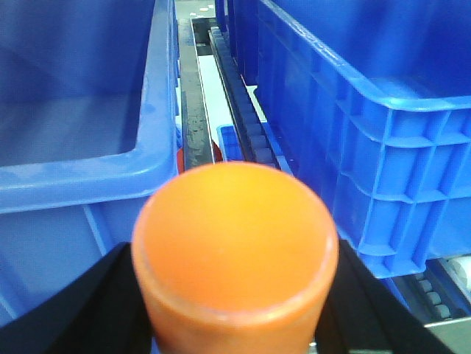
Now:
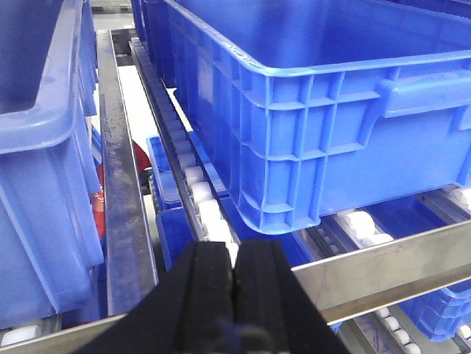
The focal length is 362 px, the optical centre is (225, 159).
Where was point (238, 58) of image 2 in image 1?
[351, 80]
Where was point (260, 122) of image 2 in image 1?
[369, 153]
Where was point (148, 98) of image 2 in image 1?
[227, 95]
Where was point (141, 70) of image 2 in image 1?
[220, 64]
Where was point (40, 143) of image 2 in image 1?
[143, 191]
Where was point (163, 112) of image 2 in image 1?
[243, 113]
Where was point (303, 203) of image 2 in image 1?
[408, 247]
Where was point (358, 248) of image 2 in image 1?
[466, 300]
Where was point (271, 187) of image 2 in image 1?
[372, 227]
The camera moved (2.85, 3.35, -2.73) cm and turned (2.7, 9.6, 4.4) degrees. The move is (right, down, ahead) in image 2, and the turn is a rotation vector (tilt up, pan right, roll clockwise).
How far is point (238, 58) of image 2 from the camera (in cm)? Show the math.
Match in image 1: (351, 80)
Lens distortion: small
Corrected for the turn = (351, 80) rotated by (-2.7, -9.6, -4.4) degrees = (280, 94)
Disparity in x = 280 - 238 = 42 px
Pixels from centre = 280 - 225 = 55 px
Depth = (focal length * move right - pixels from centre * move ahead) / disparity = (362 * 2.85 - 55 * (-2.73)) / 42 = (1031.7 - (-150.15)) / 42 = 1181.85 / 42 = 28.1 cm
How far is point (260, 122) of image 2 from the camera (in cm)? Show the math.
Match in image 1: (369, 153)
Lens distortion: small
Corrected for the turn = (369, 153) rotated by (-2.7, -9.6, -4.4) degrees = (302, 162)
Disparity in x = 302 - 260 = 42 px
Pixels from centre = 302 - 225 = 77 px
Depth = (focal length * move right - pixels from centre * move ahead) / disparity = (362 * 2.85 - 77 * (-2.73)) / 42 = (1031.7 - (-210.21)) / 42 = 1241.91 / 42 = 29.6 cm
